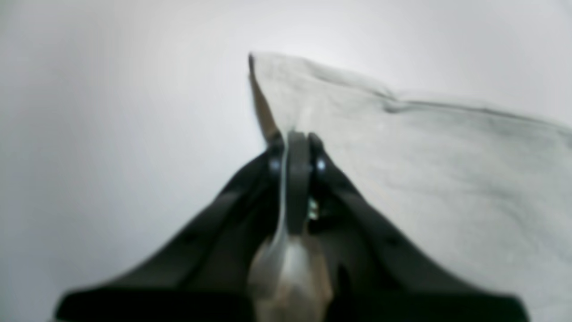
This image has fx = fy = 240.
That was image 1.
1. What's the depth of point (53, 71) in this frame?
Roughly 12.0 cm
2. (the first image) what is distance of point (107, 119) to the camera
Roughly 11.7 cm
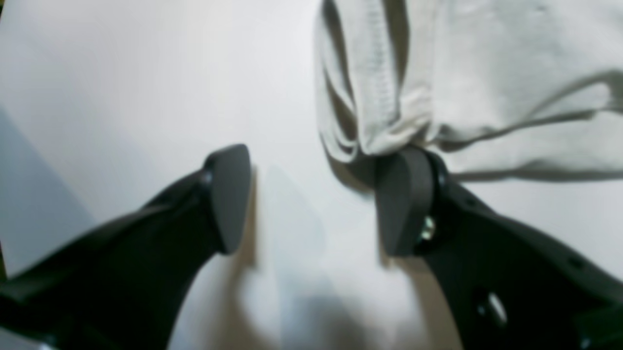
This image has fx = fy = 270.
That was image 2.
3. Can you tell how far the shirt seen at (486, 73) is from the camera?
Roughly 9.7 cm
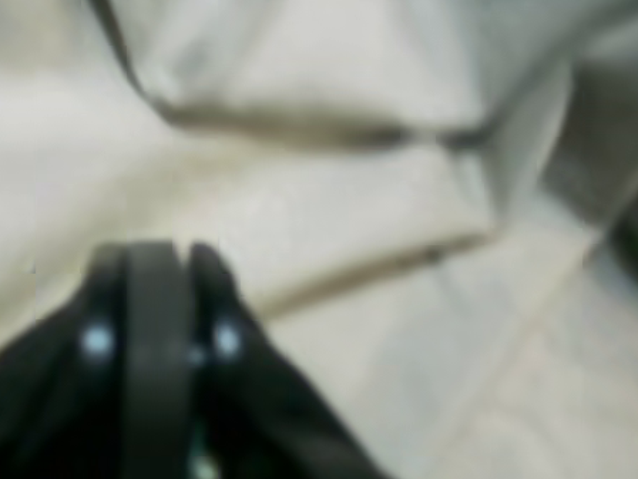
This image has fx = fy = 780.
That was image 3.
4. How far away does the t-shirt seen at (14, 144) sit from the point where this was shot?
Roughly 17.0 cm
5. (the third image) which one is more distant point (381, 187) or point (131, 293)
Point (381, 187)
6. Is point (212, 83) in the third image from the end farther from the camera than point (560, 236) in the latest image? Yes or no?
No
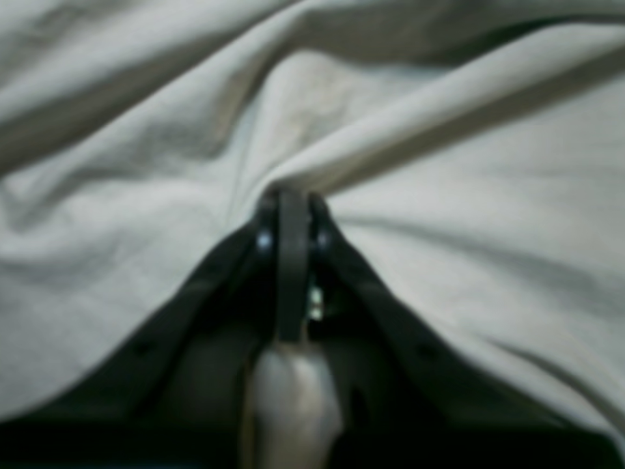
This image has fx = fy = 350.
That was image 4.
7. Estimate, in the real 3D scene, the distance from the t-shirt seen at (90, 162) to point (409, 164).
Roughly 10.8 cm
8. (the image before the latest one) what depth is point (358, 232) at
Roughly 20.8 cm
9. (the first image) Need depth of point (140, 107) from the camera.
Roughly 11.9 cm
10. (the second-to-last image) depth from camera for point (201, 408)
Roughly 9.4 cm
